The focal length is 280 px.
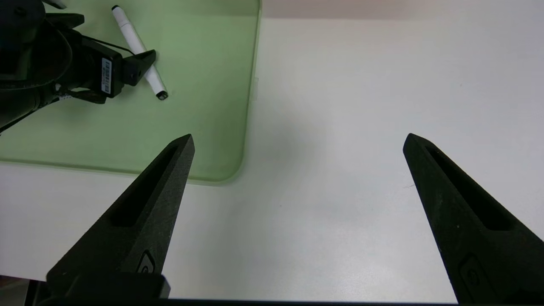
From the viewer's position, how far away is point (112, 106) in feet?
1.214

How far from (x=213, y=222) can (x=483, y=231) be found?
0.298 metres

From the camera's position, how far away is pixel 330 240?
0.316 m

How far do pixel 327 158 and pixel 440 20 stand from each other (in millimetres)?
228

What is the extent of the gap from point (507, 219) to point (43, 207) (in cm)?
46.8

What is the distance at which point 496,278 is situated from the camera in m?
0.065

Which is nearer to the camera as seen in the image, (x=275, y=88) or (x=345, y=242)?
(x=345, y=242)

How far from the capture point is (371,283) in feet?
0.996

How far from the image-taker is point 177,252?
332mm

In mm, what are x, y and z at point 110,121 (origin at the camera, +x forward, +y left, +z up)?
(367, 220, 45)

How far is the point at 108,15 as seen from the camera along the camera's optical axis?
1.286 feet

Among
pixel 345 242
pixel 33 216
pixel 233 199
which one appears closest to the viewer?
pixel 345 242

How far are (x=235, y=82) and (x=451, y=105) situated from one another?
26.5cm

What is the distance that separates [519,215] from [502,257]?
0.322 meters

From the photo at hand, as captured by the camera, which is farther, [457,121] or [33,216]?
[33,216]

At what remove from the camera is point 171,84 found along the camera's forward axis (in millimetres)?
366

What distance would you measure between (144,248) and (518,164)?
1.279ft

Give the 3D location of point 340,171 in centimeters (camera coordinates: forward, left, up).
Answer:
(32.7, -7.8, -2.0)

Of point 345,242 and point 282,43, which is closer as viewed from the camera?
point 345,242

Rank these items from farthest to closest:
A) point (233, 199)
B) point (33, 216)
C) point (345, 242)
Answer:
1. point (33, 216)
2. point (233, 199)
3. point (345, 242)

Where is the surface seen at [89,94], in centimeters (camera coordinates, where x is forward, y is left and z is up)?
(30.4, 20.5, 6.8)

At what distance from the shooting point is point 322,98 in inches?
13.52

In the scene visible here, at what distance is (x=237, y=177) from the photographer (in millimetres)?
338
